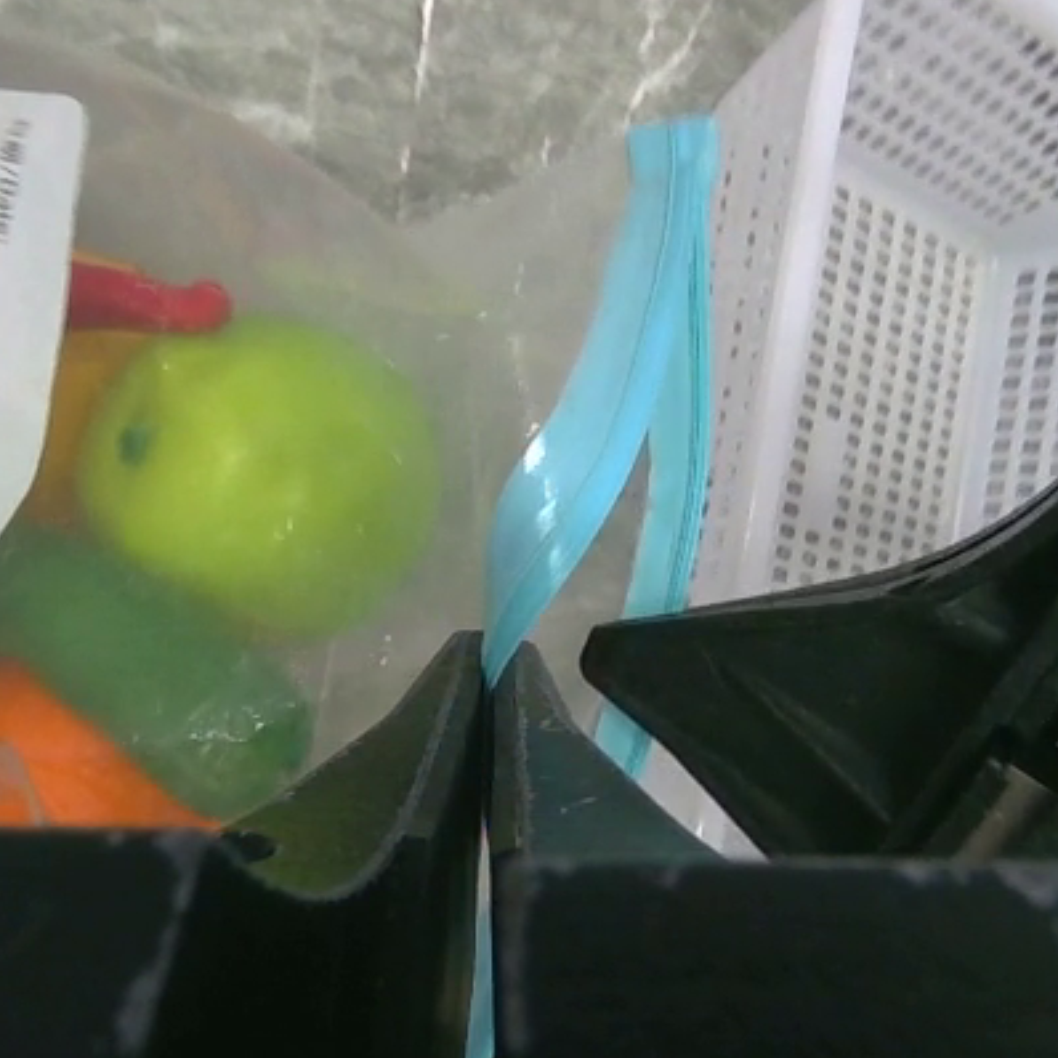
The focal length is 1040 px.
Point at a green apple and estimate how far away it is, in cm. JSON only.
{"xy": [259, 461], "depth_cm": 23.7}
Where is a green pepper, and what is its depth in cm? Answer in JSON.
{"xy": [123, 647], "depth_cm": 22.5}
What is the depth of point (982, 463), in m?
0.50
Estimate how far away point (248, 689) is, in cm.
23.8
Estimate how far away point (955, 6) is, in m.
0.35
